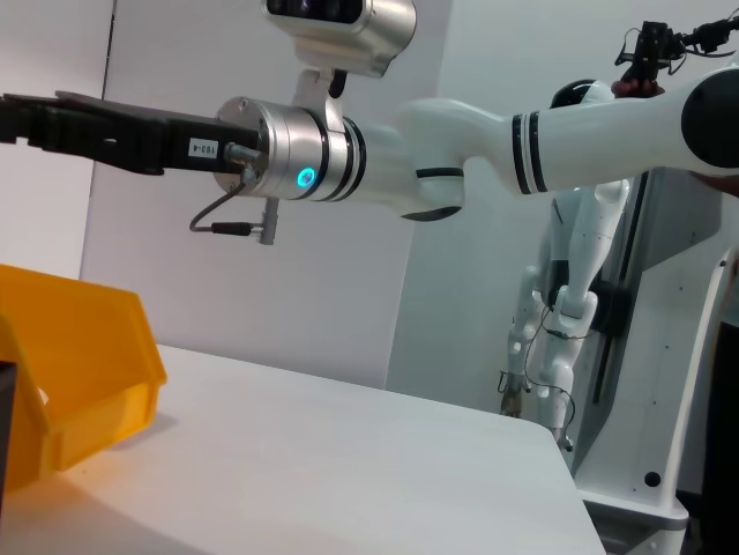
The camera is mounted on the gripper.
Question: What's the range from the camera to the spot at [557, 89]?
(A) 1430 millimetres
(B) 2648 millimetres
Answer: B

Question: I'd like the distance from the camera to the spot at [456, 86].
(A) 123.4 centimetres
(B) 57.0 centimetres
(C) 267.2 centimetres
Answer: C

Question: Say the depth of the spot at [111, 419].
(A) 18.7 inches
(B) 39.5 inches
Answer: A

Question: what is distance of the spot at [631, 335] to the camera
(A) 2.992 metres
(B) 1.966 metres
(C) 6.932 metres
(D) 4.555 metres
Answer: B

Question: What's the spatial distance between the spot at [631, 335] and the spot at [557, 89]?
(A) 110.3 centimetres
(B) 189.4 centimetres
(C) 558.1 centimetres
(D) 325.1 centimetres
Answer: A

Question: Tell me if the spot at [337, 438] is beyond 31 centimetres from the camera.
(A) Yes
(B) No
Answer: A

